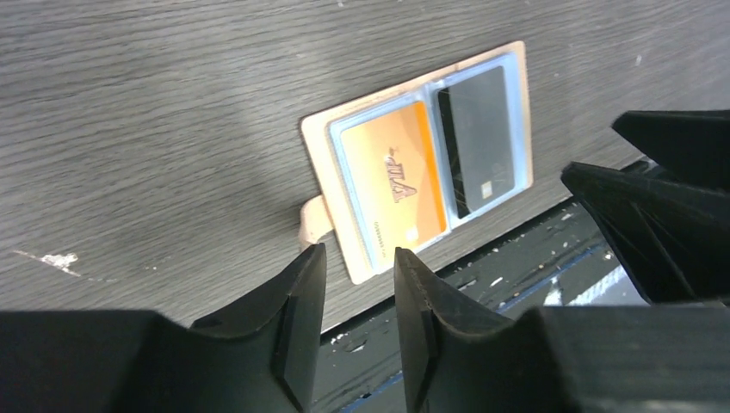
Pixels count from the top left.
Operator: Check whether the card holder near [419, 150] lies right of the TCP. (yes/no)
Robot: yes
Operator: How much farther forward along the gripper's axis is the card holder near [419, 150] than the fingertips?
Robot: ~3.2 in
